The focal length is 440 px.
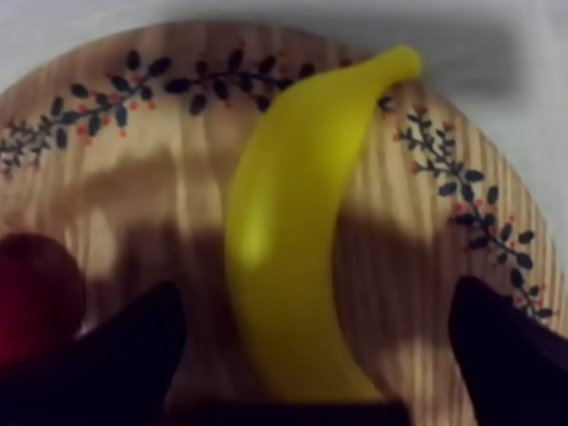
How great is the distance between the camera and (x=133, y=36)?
13.9 centimetres

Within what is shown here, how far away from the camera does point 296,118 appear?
12.1 cm

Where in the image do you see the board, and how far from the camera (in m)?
[168,147], 0.146 m

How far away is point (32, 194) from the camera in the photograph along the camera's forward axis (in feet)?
0.472

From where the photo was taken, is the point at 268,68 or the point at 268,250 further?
the point at 268,68

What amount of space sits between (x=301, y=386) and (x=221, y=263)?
0.051m

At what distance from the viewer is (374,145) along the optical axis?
0.148 m

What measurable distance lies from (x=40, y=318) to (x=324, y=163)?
10.2 cm

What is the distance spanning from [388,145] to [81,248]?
11.6 cm

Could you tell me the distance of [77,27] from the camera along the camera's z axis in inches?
5.60

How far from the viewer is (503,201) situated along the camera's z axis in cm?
14.9

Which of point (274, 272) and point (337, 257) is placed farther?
point (337, 257)

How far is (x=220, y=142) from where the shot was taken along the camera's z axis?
147 millimetres

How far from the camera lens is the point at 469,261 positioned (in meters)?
0.152

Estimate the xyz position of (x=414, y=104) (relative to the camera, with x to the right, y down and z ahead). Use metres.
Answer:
(0.045, -0.038, 0.146)

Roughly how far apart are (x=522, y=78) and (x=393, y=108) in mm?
60

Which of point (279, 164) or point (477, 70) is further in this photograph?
point (477, 70)

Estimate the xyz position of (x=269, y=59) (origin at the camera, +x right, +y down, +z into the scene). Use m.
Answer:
(-0.006, -0.051, 0.142)
